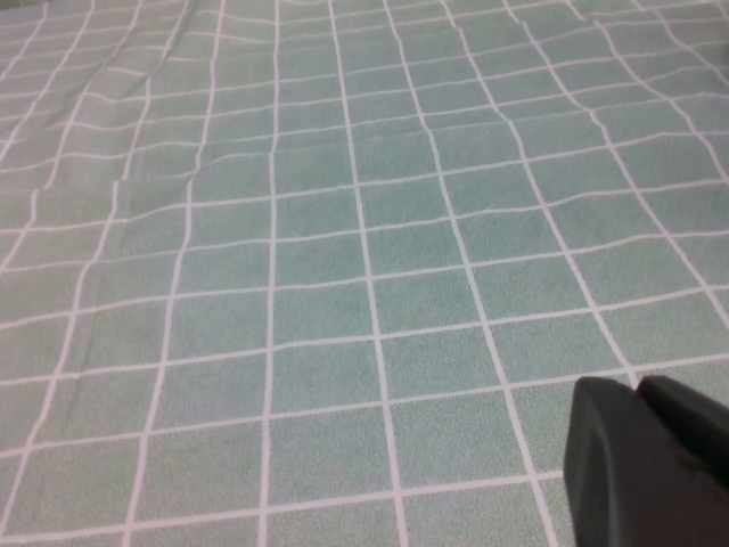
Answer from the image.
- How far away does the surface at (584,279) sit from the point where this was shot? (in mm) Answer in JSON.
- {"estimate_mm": 311}
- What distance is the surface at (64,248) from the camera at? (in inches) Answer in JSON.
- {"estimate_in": 14.6}
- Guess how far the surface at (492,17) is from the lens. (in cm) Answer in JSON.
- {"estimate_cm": 54.8}
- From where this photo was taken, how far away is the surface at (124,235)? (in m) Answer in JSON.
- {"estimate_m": 0.376}
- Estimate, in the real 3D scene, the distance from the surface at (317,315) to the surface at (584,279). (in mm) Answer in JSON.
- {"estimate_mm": 122}
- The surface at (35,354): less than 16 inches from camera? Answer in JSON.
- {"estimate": true}
